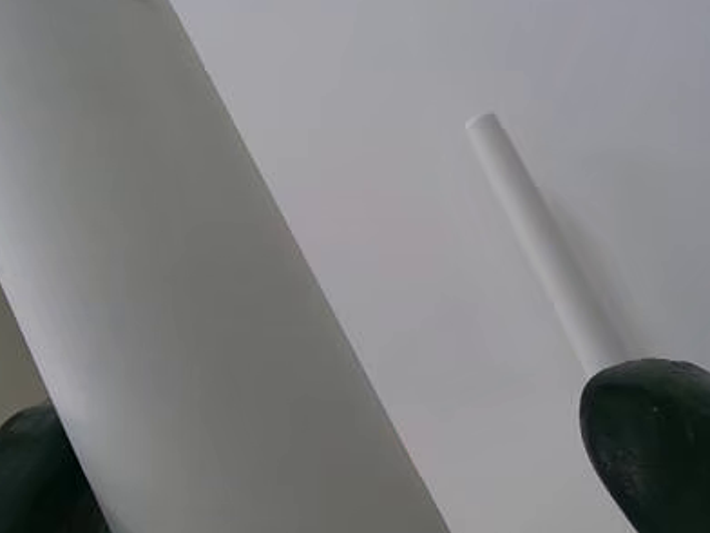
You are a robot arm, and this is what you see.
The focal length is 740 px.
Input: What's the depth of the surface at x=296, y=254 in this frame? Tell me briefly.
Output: Somewhere near 0.096m.
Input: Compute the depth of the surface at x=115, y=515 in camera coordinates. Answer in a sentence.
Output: I'd estimate 0.072m.
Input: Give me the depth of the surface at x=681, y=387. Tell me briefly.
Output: Looks like 0.083m.
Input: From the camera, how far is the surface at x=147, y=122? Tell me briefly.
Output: Close to 0.083m.
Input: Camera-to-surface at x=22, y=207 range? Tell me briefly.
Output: About 0.078m.
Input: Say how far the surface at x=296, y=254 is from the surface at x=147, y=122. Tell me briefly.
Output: About 0.025m.
